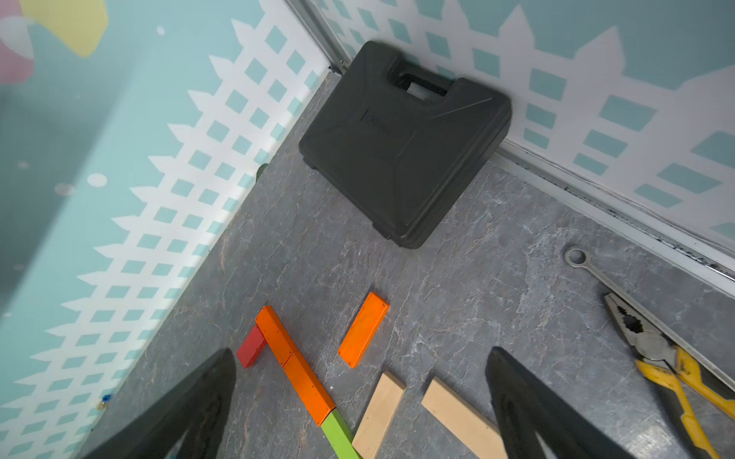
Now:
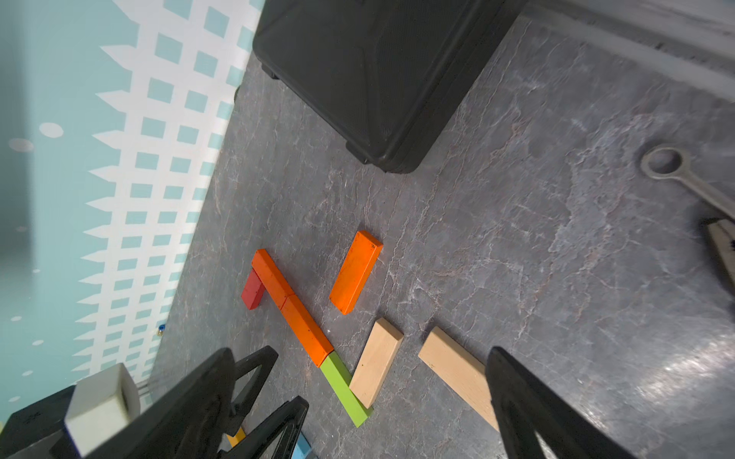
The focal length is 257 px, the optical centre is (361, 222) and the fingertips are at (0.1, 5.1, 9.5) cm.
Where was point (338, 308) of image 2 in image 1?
[345, 363]
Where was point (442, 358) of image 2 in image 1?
[443, 403]
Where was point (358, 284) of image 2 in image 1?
[367, 338]
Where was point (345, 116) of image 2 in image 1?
[378, 205]
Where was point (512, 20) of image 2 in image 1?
[485, 161]
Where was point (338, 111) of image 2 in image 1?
[370, 200]
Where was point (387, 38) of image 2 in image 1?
[410, 160]
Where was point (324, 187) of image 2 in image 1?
[339, 254]
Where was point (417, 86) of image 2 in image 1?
[430, 194]
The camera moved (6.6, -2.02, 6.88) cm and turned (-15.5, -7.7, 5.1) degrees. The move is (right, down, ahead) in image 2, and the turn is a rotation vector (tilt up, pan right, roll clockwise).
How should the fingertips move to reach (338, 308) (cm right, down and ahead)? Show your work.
In image 1: (345, 363)
Lens distortion: small
With the camera's turn undone = (345, 363) rotated by (15.5, 7.7, -5.1) degrees = (388, 282)
Parallax in x = 388 - 338 = 50 px
Pixels from centre = 388 - 361 = 27 px
Depth = (focal length × move right - pixels from centre × move ahead) / parallax = (257 × 6.6 - 27 × 6.88) / 50 = (1696.2 - 185.76) / 50 = 1510.44 / 50 = 30.2 cm
Right of the camera ≈ -2.7 cm
Down from the camera ≈ 9.5 cm
From the fingertips = (right, down, depth) - fingertips = (-2.7, 9.5, 30.2) - (0.1, 5.1, 9.5) = (-2.8, 4.4, 20.7) cm
Between the fingers? no
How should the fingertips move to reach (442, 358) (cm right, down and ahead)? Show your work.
In image 1: (443, 403)
Lens distortion: small, but non-square pixels can throw off triangulation
Estimated depth ≈ 22.8 cm
Right of the camera ≈ 7.2 cm
Down from the camera ≈ 11.3 cm
From the fingertips = (right, down, depth) - fingertips = (7.2, 11.3, 22.8) - (0.1, 5.1, 9.5) = (7.1, 6.2, 13.3) cm
Between the fingers? no
